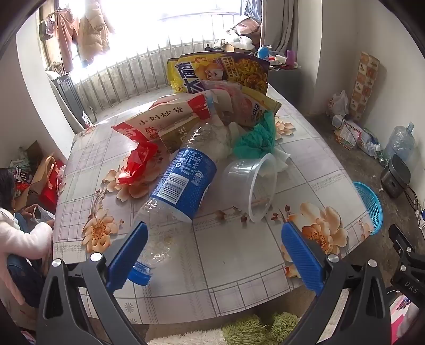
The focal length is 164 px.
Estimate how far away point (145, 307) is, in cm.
14.3
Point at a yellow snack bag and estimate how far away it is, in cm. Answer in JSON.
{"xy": [218, 71], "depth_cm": 28.2}
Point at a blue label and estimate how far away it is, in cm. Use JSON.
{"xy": [183, 183], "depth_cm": 19.9}
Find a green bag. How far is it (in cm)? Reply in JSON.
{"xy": [257, 138], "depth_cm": 24.8}
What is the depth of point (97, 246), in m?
0.198
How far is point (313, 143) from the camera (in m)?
0.300
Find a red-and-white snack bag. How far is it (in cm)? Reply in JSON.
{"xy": [164, 119], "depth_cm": 26.4}
